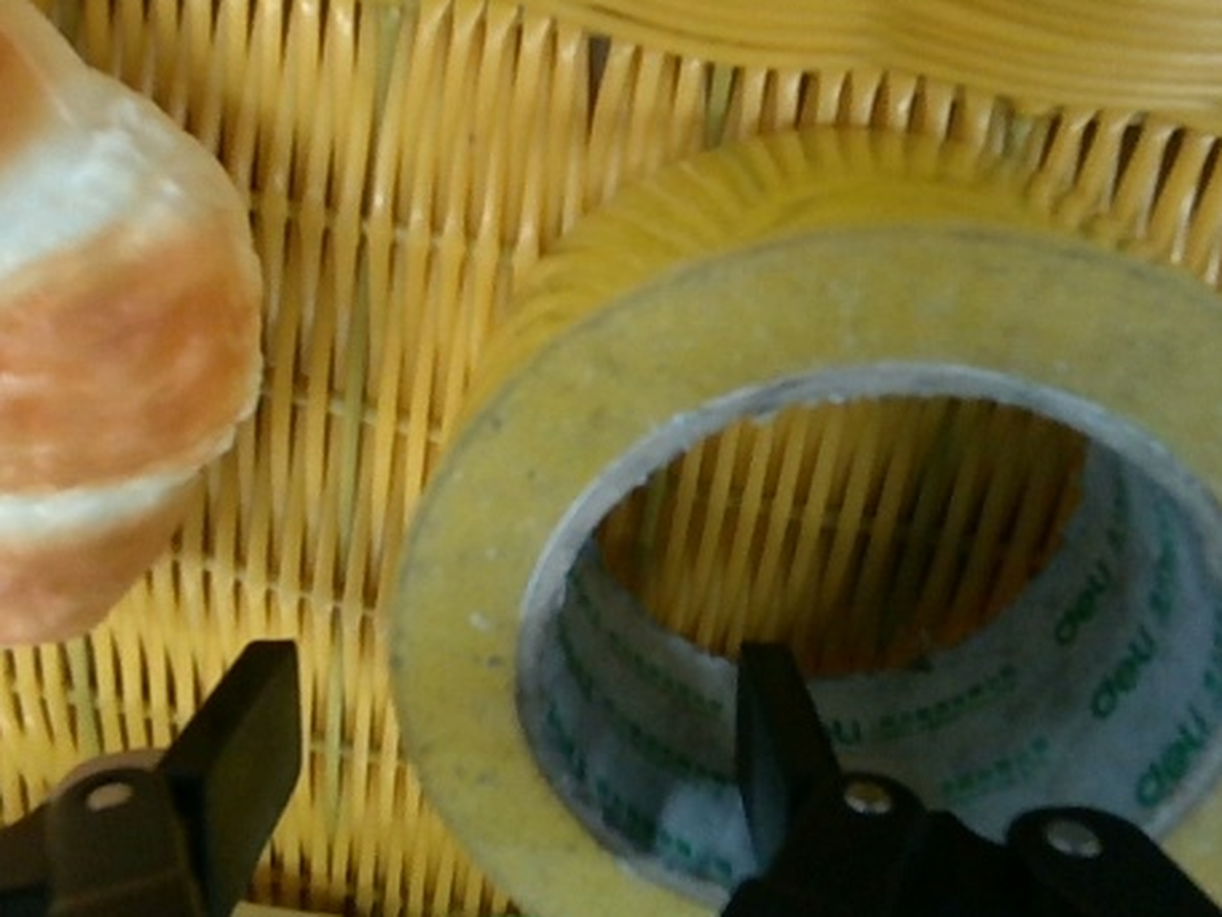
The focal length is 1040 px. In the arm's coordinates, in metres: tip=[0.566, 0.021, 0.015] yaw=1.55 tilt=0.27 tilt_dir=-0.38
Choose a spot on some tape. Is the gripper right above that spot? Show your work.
Tape: pixel (1204, 674)
Going straight down, the gripper lands at: (528, 665)
Error right in the picture ≈ 0.087 m
Error up in the picture ≈ 0.033 m
Picture right, in the arm's axes = (cos(yaw), sin(yaw)) = (cos(1.55), sin(1.55)) = (0.021, 1.000)
Picture up, in the arm's axes = (-sin(yaw), cos(yaw)) = (-1.000, 0.021)
Move = error right * picture right + error up * picture up = 0.087 * (0.021, 1.000) + 0.033 * (-1.000, 0.021) = (-0.031, 0.088) m
New position = tip + move = (0.566, 0.021) + (-0.031, 0.088) = (0.535, 0.109) m
Length of the move = sqrt((-0.031)^2 + 0.088^2) = 0.093 m
Lined up (within 0.02 m)? 0.093 >= 0.02, so no
